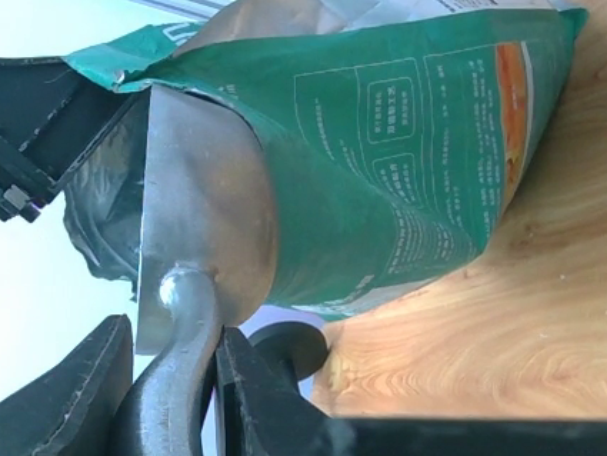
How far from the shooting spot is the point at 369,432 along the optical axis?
0.116ft

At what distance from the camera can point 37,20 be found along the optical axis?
0.87m

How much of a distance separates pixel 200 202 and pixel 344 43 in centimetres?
18.0

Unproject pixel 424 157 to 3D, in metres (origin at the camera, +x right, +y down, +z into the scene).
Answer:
(0.062, -0.037, 0.343)

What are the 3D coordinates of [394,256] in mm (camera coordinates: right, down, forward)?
(47, 16, 338)

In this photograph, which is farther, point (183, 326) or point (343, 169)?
point (343, 169)

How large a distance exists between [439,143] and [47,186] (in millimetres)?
205

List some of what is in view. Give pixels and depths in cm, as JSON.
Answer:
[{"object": "metal scoop", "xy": [206, 192], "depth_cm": 15.8}]

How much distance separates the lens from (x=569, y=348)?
0.40 metres

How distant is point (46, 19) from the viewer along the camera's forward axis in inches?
34.28

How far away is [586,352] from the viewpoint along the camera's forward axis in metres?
0.39

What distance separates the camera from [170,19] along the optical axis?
3.086 ft

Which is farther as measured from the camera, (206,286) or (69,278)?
(69,278)

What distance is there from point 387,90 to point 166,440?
26.0cm

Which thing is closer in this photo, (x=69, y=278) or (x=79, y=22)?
(x=69, y=278)

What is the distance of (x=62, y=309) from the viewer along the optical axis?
790 millimetres

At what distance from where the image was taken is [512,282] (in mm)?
473

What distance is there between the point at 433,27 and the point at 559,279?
18.8 cm
